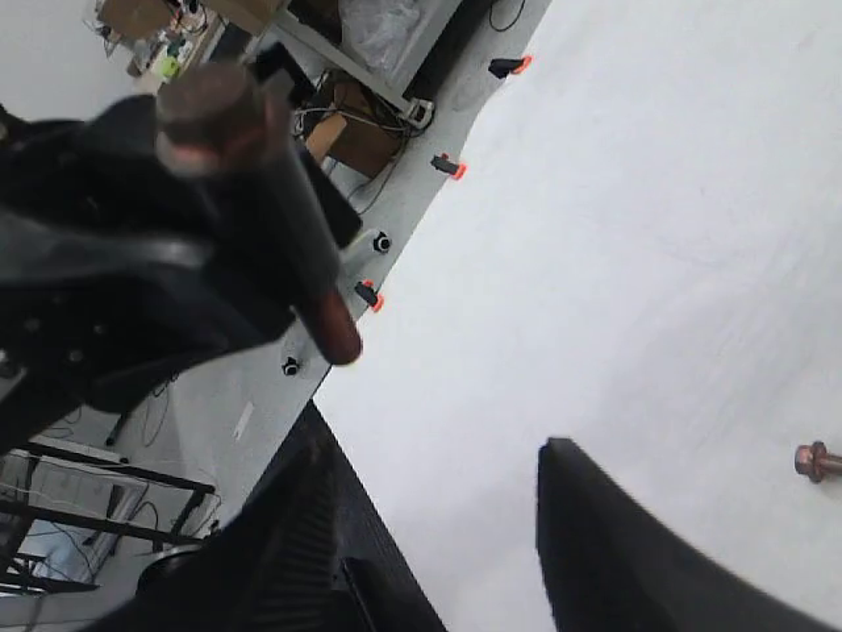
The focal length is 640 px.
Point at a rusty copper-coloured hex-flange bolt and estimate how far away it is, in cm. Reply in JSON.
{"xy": [813, 461], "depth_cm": 30.2}
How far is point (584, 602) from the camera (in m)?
0.071
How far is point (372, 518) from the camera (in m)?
0.549
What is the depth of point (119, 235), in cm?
11.4
